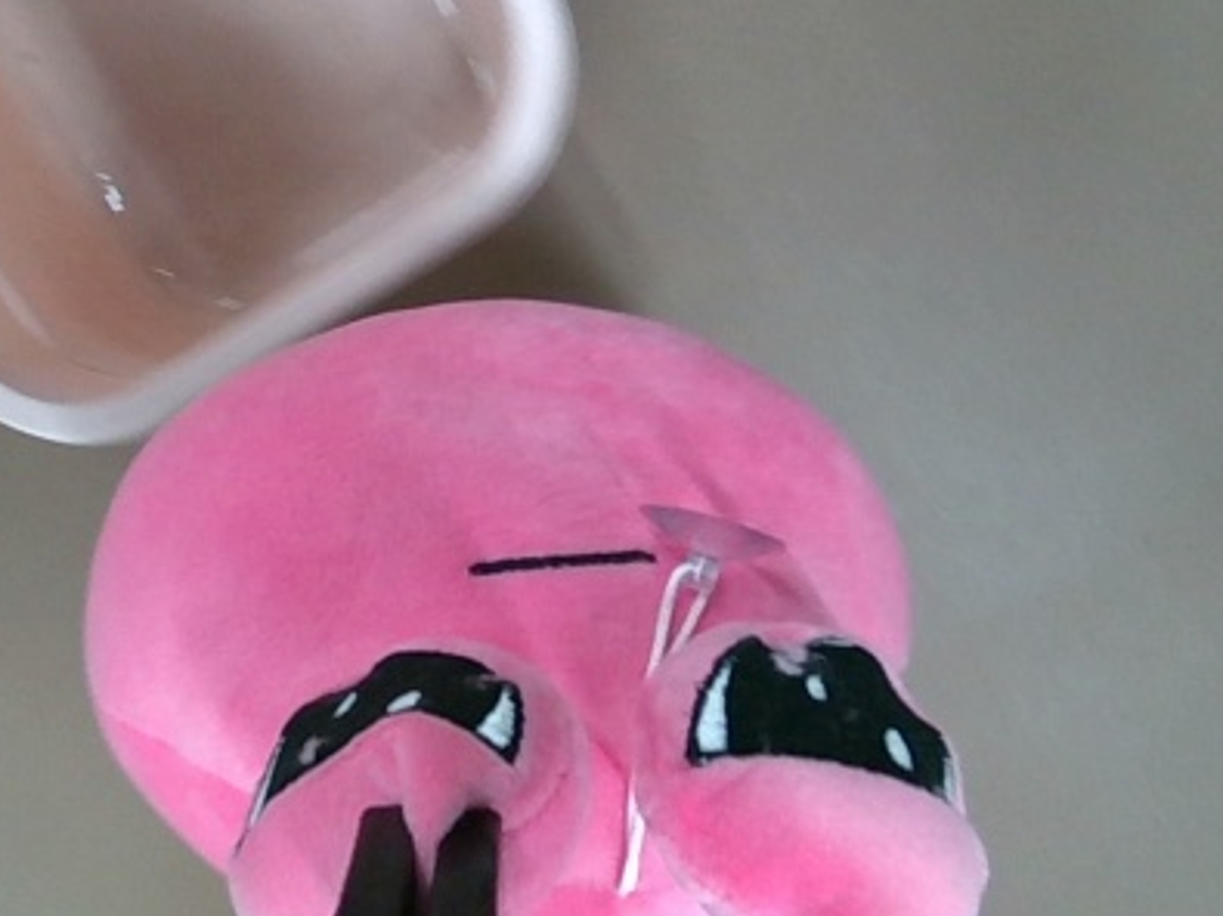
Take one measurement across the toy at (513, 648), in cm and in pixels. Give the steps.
Actual size ≈ 20.5 cm
Endpoints: (88, 654), (905, 644)
Size in the image = √((905 − 88)² + (654 − 644)²) = 817 px
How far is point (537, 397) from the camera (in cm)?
30.0
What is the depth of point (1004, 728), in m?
0.521
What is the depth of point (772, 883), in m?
0.194
